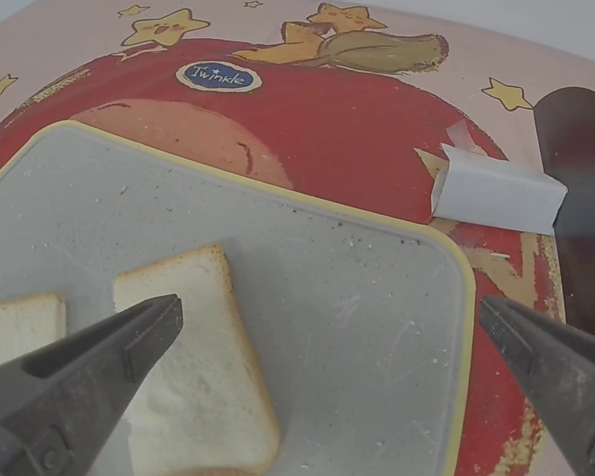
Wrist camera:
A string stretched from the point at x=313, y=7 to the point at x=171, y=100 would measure 7.3 inches.
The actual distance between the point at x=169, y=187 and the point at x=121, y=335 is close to 3.5 inches.
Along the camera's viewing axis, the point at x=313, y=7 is 10.2 inches out.
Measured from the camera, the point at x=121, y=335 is 3.1 inches away.
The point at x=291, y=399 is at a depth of 4.2 inches.
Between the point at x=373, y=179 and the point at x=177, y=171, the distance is 3.9 inches.
